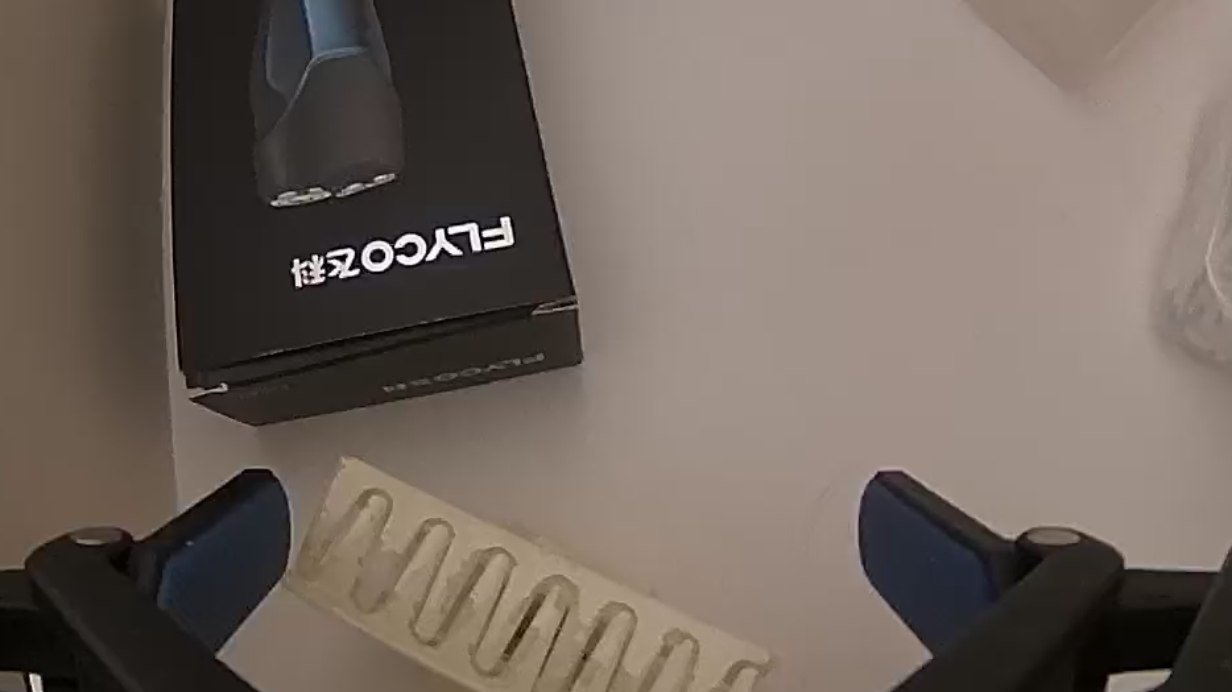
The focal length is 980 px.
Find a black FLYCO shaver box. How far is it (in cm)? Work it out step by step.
Pixel: (364, 222)
Opposite edges: (170, 172), (531, 100)
Span in pixels = sqrt((531 - 170)^2 + (172 - 100)^2) = 368 px
Actual span ≈ 7.7 cm
Distance from the camera = focal length * actual span / span in pixels = 980 * 7.7 / 368 = 20.5 cm
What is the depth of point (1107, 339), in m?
0.217
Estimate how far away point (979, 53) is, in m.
0.250
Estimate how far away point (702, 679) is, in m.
0.149
